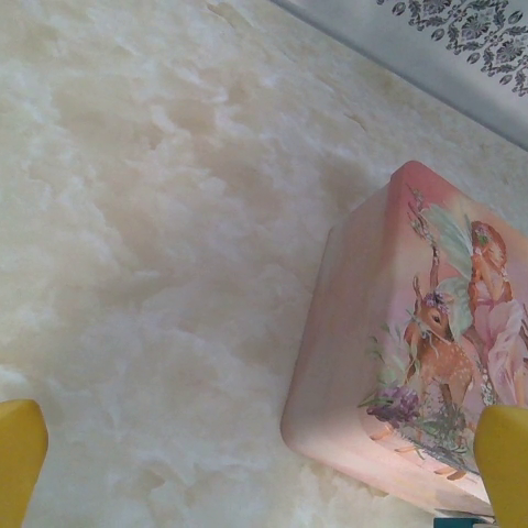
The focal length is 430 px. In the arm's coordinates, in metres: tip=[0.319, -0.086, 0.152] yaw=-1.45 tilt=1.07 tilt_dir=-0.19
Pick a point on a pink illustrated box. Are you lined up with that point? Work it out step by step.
Pink illustrated box: pixel (443, 318)
Where the gripper would land, going straight down: (112, 473)
Error right in the image ≈ 0.134 m
Error up in the image ≈ 0.073 m
Image right, in the arm's axes = (cos(yaw), sin(yaw)) = (cos(-1.45), sin(-1.45)) = (0.121, -0.993)
Image up, in the arm's axes = (-sin(yaw), cos(yaw)) = (0.993, 0.121)
Move = error right · image right + error up · image up = 0.134 · (0.121, -0.993) + 0.073 · (0.993, 0.121) = (0.089, -0.124) m
Goal = tip + move = (0.319, -0.086) + (0.089, -0.124) = (0.408, -0.210) m
Distance to move = √(0.089² + (-0.124)²) = 0.153 m
Lined up (within 0.02 m)? 0.153 ≥ 0.02, so no
